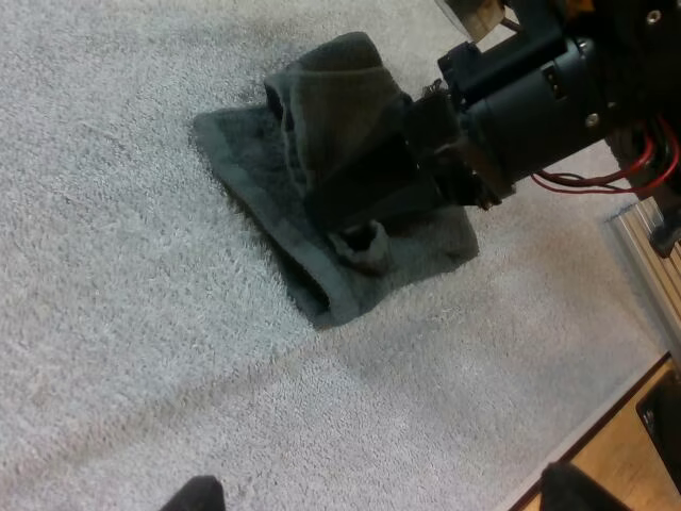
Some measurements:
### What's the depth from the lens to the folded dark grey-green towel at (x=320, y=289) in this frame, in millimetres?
356 millimetres

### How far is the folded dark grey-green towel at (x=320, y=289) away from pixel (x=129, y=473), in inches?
5.4 inches

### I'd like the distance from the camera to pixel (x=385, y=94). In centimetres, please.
38.2 centimetres

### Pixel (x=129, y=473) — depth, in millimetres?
265 millimetres

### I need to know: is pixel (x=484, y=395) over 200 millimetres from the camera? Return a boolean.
true

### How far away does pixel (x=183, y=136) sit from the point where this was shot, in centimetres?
34.2 centimetres

